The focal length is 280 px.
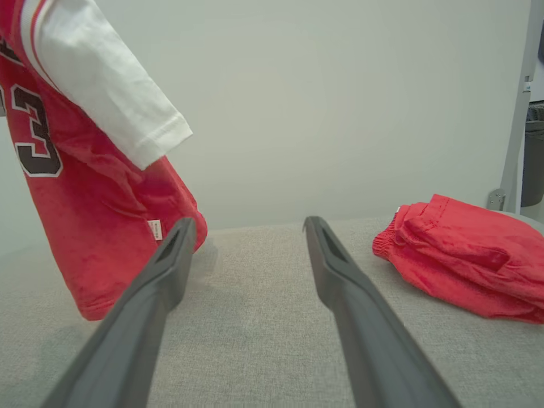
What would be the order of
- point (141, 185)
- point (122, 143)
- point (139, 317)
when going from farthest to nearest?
1. point (141, 185)
2. point (122, 143)
3. point (139, 317)

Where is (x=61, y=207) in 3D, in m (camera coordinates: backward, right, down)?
(-0.230, -0.188, 0.004)

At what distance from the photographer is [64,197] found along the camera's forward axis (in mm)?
232

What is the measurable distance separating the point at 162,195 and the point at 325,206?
1.815 ft

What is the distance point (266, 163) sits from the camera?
72.9 centimetres

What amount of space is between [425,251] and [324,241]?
0.24m

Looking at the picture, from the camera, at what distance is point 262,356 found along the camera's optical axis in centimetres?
24.7

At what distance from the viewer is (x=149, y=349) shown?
0.06 metres

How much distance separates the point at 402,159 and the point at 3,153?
113.6 cm

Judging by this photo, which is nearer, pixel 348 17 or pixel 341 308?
pixel 341 308

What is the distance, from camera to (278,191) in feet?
2.50

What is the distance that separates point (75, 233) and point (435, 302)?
345 millimetres

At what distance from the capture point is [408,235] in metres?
0.30

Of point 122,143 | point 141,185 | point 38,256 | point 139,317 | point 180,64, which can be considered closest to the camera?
point 139,317

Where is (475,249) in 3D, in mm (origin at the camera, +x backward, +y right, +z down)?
(-270, 183, 41)

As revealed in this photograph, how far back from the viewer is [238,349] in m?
0.26

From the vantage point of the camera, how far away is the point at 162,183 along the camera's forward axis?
271 mm

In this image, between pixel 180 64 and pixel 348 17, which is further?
pixel 180 64

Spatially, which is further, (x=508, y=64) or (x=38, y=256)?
(x=508, y=64)

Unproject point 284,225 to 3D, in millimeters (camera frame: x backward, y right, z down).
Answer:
(-463, 21, 37)

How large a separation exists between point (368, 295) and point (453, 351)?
0.22 metres

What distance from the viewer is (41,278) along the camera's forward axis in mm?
410

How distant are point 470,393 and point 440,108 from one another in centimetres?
59.4
